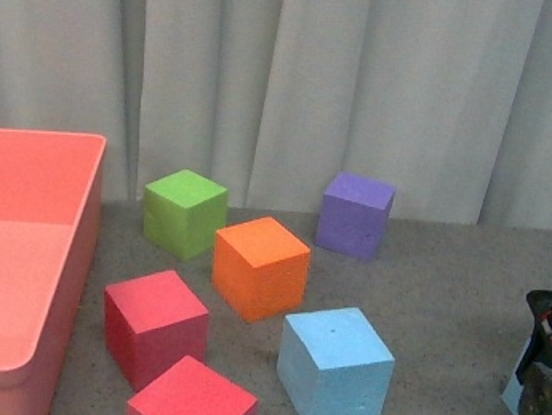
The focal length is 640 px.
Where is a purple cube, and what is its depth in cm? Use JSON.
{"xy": [356, 201], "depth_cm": 62.7}
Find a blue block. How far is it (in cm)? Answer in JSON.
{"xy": [335, 366], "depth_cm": 43.2}
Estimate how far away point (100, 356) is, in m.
0.51
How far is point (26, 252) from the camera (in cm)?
63.5
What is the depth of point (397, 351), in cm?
54.0
